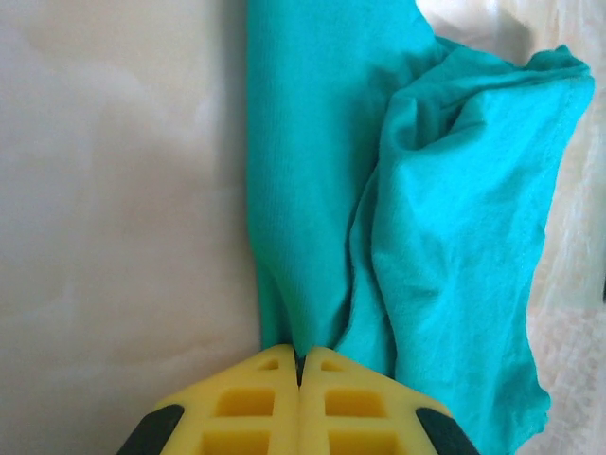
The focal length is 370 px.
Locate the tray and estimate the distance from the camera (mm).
not in the image
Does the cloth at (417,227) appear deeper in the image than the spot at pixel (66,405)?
yes
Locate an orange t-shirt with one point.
orange t-shirt not visible
